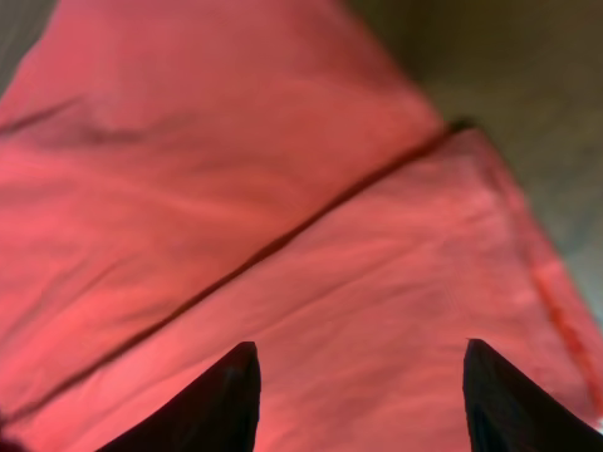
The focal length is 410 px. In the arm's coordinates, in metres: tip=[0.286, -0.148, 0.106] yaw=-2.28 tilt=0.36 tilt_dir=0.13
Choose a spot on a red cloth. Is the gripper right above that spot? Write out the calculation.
Red cloth: pixel (216, 108)
Spot straight below the gripper: (421, 251)
Gap right in the image ≈ -0.114 m
Gap up in the image ≈ 0.071 m
Image right, in the arm's axes = (cos(yaw), sin(yaw)) = (cos(-2.28), sin(-2.28)) = (-0.651, -0.759)
Image up, in the arm's axes = (-sin(yaw), cos(yaw)) = (0.759, -0.651)
Move = gap right × image right + gap up × image up = -0.114 × (-0.651, -0.759) + 0.071 × (0.759, -0.651) = (0.128, 0.040) m
Target = tip + move = (0.286, -0.148) + (0.128, 0.040) = (0.414, -0.108) m
Distance to move = √(0.128² + 0.040²) = 0.134 m
Lined up (within 0.02 m)? 0.134 ≥ 0.02, so no
